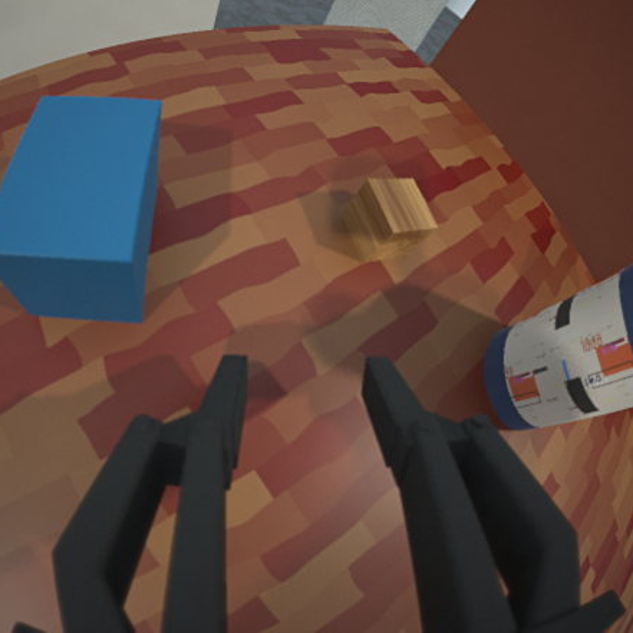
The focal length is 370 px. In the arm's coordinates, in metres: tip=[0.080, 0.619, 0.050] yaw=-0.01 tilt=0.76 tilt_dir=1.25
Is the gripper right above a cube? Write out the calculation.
Cube: pixel (388, 218)
Where the gripper would land if lowered vertically: (282, 387)
Error right in the picture: about 0.038 m
Error up in the picture: about 0.070 m
Picture right, in the arm's axes = (cos(yaw), sin(yaw)) = (cos(-0.01), sin(-0.01)) = (1.000, -0.010)
Picture up, in the arm's axes = (-sin(yaw), cos(yaw)) = (0.010, 1.000)
Move = error right * picture right + error up * picture up = 0.038 * (1.000, -0.010) + 0.070 * (0.010, 1.000) = (0.039, 0.070) m
Goal = tip + move = (0.080, 0.619) + (0.039, 0.070) = (0.119, 0.689) m
Length of the move = sqrt(0.039^2 + 0.070^2) = 0.080 m
Lined up (within 0.02 m)? 0.080 >= 0.02, so no
